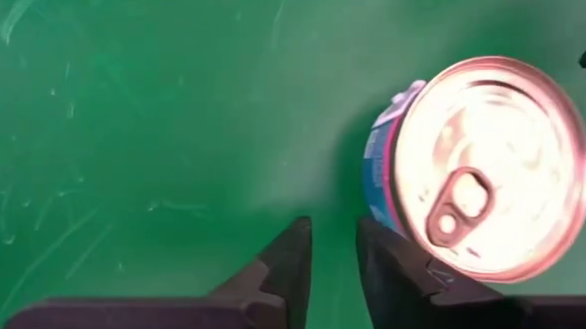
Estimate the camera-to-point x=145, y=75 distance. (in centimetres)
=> 14.2 centimeters
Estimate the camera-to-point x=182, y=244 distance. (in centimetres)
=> 14.3 centimeters
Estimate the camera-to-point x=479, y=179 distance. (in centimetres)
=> 11.8 centimeters
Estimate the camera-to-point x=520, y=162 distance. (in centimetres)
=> 12.1 centimeters
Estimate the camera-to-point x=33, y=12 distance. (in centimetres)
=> 13.5 centimeters
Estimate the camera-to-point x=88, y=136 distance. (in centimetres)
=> 13.8 centimeters
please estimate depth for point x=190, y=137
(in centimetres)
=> 14.5 centimeters
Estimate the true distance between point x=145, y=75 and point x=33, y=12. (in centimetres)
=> 4.8 centimeters
